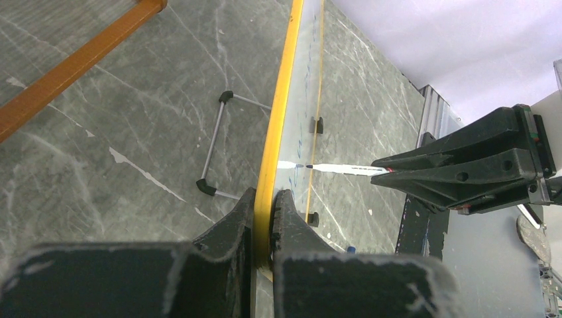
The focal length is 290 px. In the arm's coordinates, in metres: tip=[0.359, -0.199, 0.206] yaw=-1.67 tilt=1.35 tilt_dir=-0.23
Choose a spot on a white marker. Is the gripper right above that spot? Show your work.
White marker: pixel (346, 169)
Where the gripper would land: (180, 243)
Error right in the picture: about 0.119 m
Error up in the picture: about 0.064 m
Picture right, in the arm's axes = (cos(yaw), sin(yaw)) = (cos(-1.67), sin(-1.67)) = (-0.099, -0.995)
Picture up, in the arm's axes = (-sin(yaw), cos(yaw)) = (0.995, -0.099)
Move = error right * picture right + error up * picture up = 0.119 * (-0.099, -0.995) + 0.064 * (0.995, -0.099) = (0.052, -0.125) m
Target = tip + move = (0.359, -0.199) + (0.052, -0.125) = (0.411, -0.324) m
Length of the move = sqrt(0.052^2 + (-0.125)^2) = 0.135 m
Lined up (within 0.02 m)? 0.135 >= 0.02, so no
